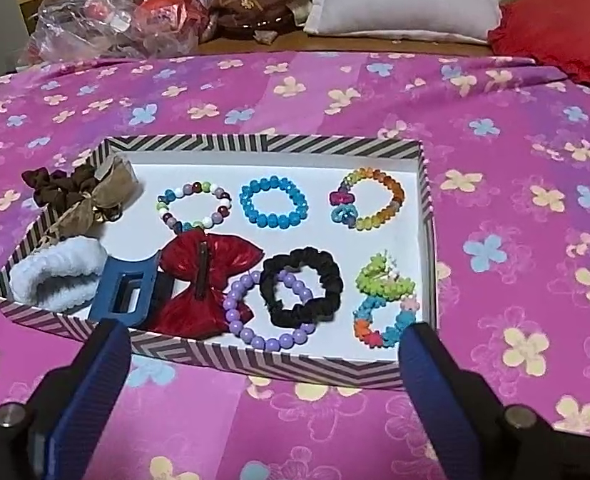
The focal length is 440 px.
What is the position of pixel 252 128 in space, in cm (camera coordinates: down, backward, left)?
(-12.9, -49.4, 4.8)

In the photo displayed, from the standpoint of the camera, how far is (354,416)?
0.244 meters

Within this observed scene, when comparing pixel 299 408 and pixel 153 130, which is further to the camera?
pixel 153 130

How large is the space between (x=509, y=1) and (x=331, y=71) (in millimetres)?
554

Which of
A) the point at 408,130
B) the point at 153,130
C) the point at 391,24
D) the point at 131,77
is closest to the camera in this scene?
the point at 408,130

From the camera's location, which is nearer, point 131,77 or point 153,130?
point 153,130

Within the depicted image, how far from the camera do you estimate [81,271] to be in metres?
0.301

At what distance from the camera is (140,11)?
813 mm

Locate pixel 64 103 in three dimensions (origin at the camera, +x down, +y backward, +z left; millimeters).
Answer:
(-226, -631, 383)

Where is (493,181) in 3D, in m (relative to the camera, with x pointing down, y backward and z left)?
(-0.053, -0.386, -0.191)

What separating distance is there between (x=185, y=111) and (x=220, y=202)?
0.734 ft

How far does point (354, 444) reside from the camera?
231mm

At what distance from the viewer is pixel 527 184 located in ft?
1.243

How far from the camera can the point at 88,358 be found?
9.4cm

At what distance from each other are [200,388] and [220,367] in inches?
0.74

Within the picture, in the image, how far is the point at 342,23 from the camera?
2.604 ft

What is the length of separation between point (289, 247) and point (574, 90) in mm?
499

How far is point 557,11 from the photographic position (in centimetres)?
60.0

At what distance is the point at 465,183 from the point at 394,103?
0.135 m

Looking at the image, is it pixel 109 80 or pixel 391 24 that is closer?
pixel 109 80

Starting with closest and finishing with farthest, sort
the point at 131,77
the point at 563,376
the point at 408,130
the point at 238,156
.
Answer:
the point at 563,376 → the point at 238,156 → the point at 408,130 → the point at 131,77

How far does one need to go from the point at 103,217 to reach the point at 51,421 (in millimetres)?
344

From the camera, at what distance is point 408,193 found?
14.96 inches
